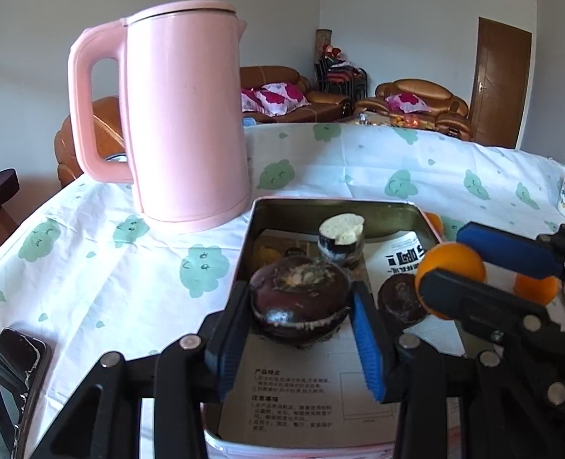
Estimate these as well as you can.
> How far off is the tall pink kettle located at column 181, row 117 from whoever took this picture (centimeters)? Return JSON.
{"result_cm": 22.7}
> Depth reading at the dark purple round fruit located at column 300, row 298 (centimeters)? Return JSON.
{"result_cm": 10.1}
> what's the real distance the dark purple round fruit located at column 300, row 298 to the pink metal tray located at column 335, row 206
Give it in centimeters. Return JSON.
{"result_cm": 15.5}
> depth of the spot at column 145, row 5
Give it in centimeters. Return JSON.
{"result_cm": 162.0}
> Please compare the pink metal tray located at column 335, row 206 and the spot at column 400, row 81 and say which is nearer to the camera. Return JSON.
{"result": "pink metal tray located at column 335, row 206"}
